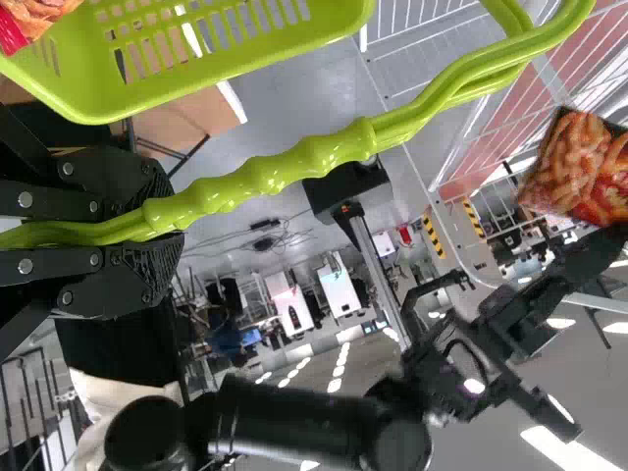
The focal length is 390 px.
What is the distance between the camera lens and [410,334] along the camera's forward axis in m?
2.385

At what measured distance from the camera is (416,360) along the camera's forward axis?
41.8 cm

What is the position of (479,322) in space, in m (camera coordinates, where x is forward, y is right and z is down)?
(0.395, 0.171, 0.093)

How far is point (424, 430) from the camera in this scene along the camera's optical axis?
0.412 m

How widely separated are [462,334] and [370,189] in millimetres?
2153

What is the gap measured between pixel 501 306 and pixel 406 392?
138 millimetres

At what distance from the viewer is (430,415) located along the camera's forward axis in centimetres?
40.7

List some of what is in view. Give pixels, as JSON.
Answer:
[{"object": "basket handle", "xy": [265, 183]}]

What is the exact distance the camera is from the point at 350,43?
1.627 metres

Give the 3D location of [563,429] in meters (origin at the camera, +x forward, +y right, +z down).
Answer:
(0.397, 0.261, 0.206)

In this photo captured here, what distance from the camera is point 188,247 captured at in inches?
136.66

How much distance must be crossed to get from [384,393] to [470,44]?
60.3 centimetres

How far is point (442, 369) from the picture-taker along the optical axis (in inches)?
16.21

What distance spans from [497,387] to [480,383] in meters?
0.017

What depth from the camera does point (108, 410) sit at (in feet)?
4.021
